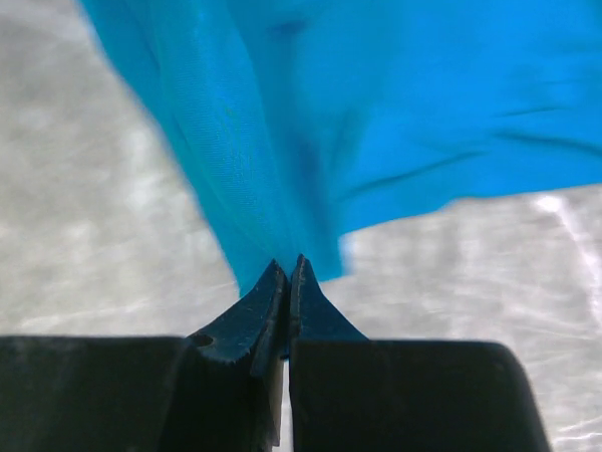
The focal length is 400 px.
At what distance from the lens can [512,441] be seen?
1.14 inches

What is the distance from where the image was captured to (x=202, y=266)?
0.252 m

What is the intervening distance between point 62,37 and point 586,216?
1.113 feet

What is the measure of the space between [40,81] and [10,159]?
4.8 centimetres

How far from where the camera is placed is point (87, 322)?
0.258 meters

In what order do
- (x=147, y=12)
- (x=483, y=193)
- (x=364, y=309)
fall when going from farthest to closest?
(x=364, y=309), (x=483, y=193), (x=147, y=12)

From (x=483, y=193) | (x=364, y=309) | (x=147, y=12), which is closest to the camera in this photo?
(x=147, y=12)

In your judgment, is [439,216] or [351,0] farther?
[439,216]

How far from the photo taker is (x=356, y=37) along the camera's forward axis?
21.6 cm

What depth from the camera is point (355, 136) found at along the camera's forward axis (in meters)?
0.231

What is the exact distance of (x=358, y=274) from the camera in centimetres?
26.3

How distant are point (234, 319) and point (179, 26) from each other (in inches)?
6.15

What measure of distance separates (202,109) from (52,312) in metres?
0.173

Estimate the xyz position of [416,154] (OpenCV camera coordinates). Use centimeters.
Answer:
(7.0, -4.4, 23.8)

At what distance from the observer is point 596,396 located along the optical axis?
1.033 ft

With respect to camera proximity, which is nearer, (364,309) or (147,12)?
(147,12)

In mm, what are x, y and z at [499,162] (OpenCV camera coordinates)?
(124, -40, 243)

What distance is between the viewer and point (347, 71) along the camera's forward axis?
8.72 inches

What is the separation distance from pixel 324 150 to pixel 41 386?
212 millimetres

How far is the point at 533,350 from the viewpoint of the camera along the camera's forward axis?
0.295 m

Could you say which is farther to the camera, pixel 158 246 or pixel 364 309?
pixel 364 309

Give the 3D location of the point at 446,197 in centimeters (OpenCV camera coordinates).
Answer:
(9.2, -1.8, 24.8)

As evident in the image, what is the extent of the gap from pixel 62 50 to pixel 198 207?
110 mm
